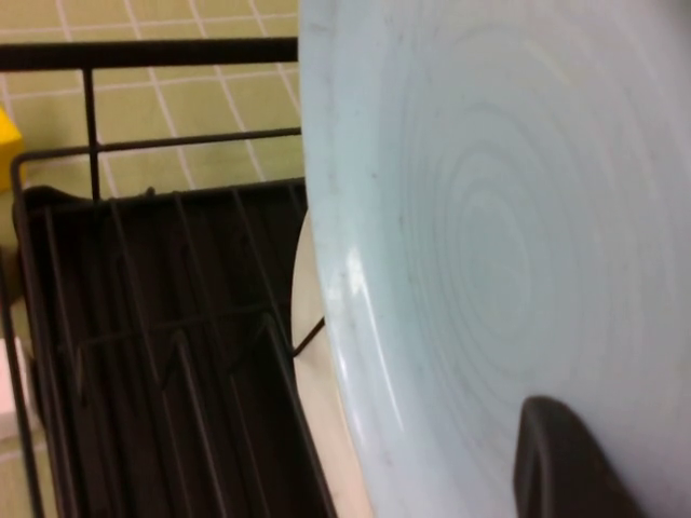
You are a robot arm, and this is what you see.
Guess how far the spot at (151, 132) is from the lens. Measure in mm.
Approximately 361 mm

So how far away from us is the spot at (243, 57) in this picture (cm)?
Approximately 25.2 cm

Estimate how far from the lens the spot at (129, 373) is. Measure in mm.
Approximately 279 mm

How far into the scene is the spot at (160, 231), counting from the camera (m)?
Approximately 0.319 m

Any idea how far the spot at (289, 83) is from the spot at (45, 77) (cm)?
Approximately 13.7 cm

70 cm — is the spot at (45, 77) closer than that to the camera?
Yep

